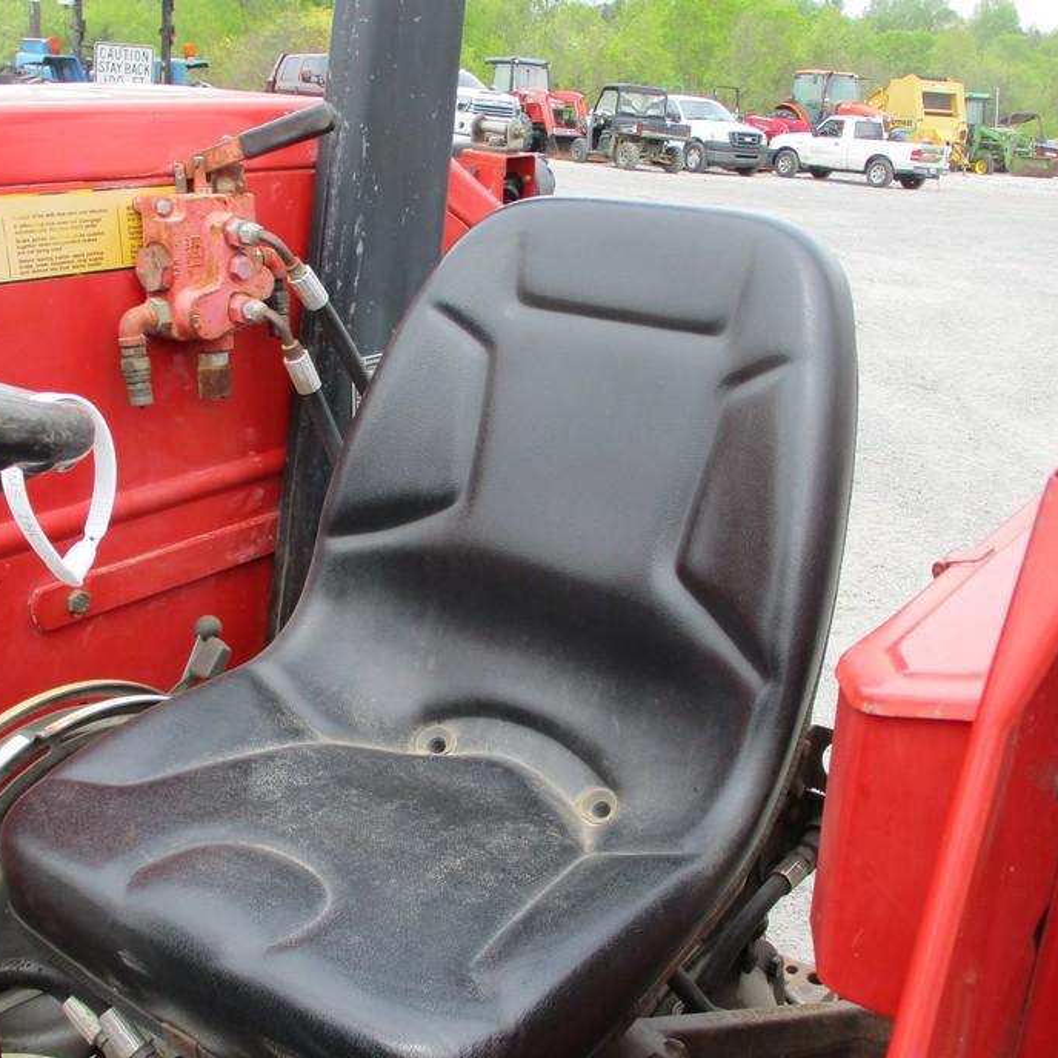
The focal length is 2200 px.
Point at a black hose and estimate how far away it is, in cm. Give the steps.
Position in the image: (752, 915)
Edge pixels: (700, 984), (817, 831)
Span in the image = sqrt((817 - 700)**2 + (984 - 831)**2) = 193 px
Actual span ~ 16.6 cm
Distance from the camera = focal length * actual span / span in the image = 2200 * 16.6 / 193 = 189.2 cm
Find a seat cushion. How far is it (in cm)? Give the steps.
Position in the image: (349, 920)
Edge pixels: (9, 831), (632, 991)
Span in the image = sqrt((632 - 9)**2 + (991 - 831)**2) = 643 px
Actual span ~ 47.3 cm
Distance from the camera = focal length * actual span / span in the image = 2200 * 47.3 / 643 = 161.8 cm
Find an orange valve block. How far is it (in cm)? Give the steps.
Position in the image: (192, 283)
Edge pixels: (148, 405), (217, 192)
Span in the image = sqrt((217 - 148)**2 + (405 - 192)**2) = 224 px
Actual span ~ 19.8 cm
Distance from the camera = focal length * actual span / span in the image = 2200 * 19.8 / 224 = 194.5 cm
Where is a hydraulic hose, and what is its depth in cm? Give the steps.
Position in the image: (320, 309)
Edge pixels: (262, 225), (368, 385)
Span in the image = sqrt((368 - 262)**2 + (385 - 225)**2) = 192 px
Actual span ~ 17.8 cm
Distance from the camera = focal length * actual span / span in the image = 2200 * 17.8 / 192 = 204.0 cm
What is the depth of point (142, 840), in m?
1.68
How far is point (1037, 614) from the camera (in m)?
1.24
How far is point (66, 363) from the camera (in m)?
1.90
